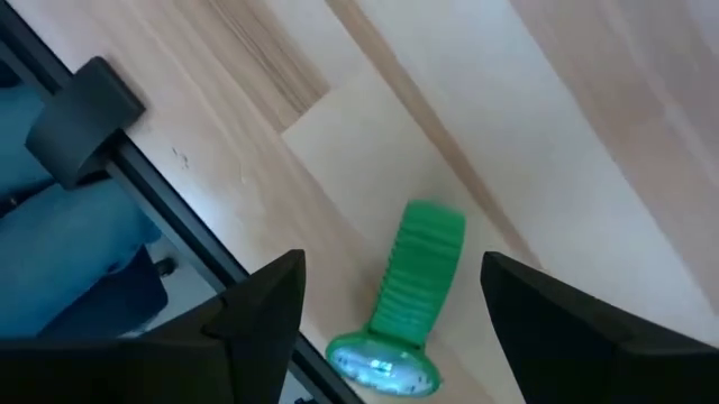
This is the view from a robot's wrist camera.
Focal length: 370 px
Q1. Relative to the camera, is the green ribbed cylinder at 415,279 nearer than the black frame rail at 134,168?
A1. Yes.

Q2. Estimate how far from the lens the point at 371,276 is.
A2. 15.2 centimeters.

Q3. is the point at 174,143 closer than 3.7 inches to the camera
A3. No.

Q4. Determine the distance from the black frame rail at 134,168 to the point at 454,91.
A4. 13.4 centimeters.

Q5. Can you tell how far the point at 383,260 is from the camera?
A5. 14.9 centimeters.

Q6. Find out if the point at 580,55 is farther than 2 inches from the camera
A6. Yes.

